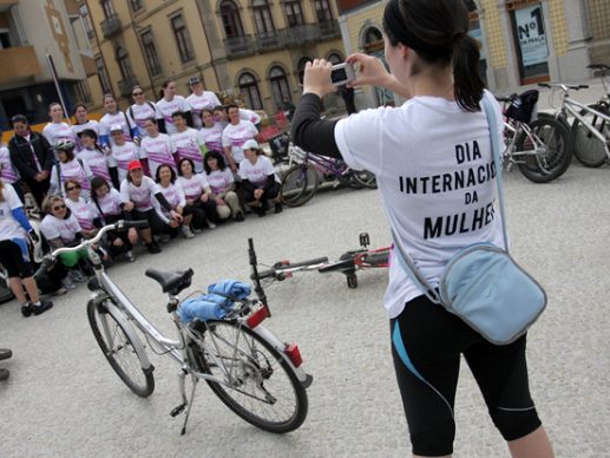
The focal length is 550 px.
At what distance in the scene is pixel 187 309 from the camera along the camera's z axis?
2965mm

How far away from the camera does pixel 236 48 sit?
111ft

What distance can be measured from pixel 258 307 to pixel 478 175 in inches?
61.9

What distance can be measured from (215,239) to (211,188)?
1148mm

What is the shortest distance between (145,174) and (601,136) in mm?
6548

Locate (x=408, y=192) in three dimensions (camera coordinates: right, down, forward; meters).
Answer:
(0.28, -0.10, 1.51)

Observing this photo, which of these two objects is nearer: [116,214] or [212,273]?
[212,273]

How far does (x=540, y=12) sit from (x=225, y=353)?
16877 mm

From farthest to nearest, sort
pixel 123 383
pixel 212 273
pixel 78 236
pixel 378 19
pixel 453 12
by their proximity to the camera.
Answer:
1. pixel 378 19
2. pixel 78 236
3. pixel 212 273
4. pixel 123 383
5. pixel 453 12

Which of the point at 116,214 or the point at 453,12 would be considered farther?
the point at 116,214

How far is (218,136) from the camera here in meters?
9.10

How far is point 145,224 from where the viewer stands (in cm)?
354

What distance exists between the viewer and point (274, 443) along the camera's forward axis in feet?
9.91

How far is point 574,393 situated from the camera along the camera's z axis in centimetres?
285

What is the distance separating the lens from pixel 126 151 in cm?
863

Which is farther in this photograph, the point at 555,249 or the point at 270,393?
the point at 555,249

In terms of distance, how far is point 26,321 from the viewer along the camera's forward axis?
20.1ft

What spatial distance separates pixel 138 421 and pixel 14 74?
24.2 m

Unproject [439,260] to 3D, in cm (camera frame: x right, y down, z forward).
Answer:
(38, 9, 157)

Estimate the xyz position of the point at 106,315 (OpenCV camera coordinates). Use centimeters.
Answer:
(-136, 59, 375)

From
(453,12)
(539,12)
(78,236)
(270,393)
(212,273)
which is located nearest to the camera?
(453,12)

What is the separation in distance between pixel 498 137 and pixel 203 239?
22.1ft

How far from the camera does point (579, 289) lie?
3923 millimetres
